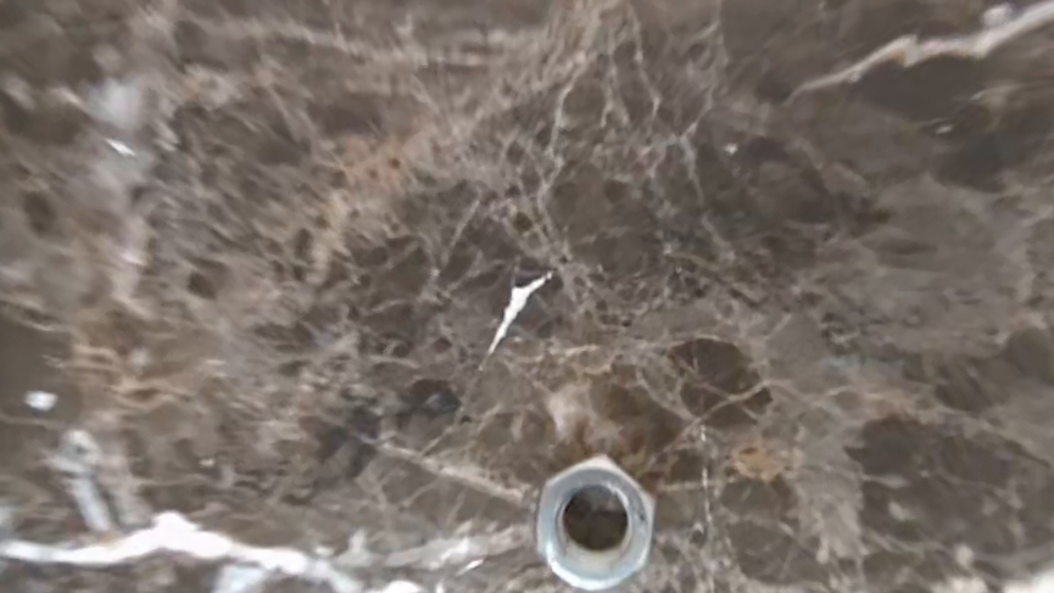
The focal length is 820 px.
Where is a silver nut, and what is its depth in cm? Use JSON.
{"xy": [597, 505], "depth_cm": 15.8}
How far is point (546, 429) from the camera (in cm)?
16.0
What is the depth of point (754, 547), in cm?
15.5
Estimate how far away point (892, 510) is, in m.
0.152
